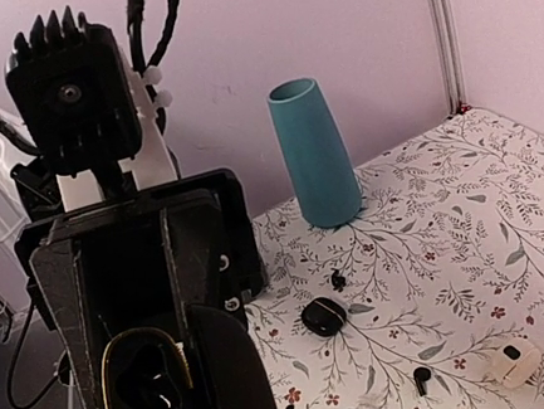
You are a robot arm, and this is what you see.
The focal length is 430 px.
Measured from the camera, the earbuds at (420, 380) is 39.3cm away.
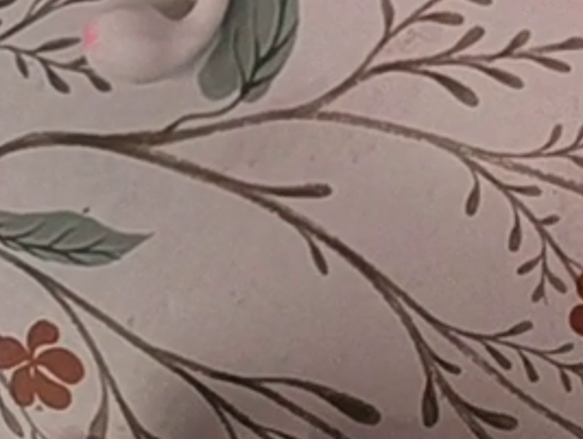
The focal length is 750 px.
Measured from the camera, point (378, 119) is 10.4cm away.
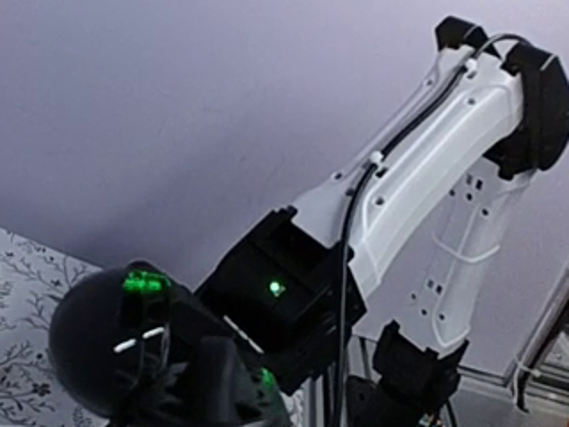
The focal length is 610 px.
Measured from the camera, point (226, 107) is 73.3cm away.
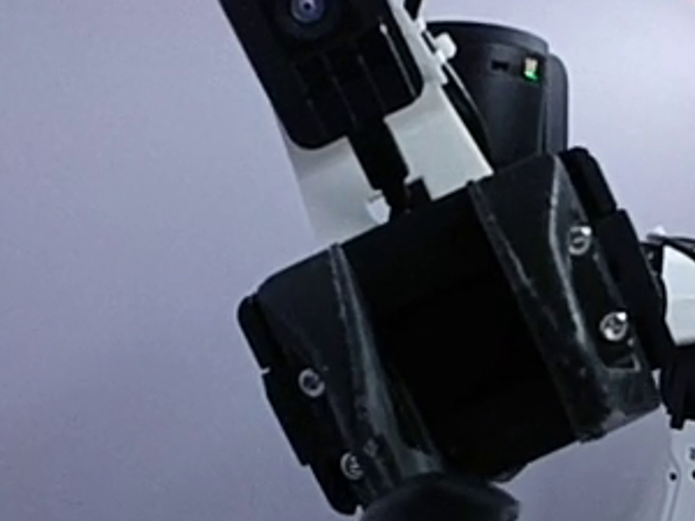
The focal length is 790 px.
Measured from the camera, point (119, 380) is 75.6cm away.
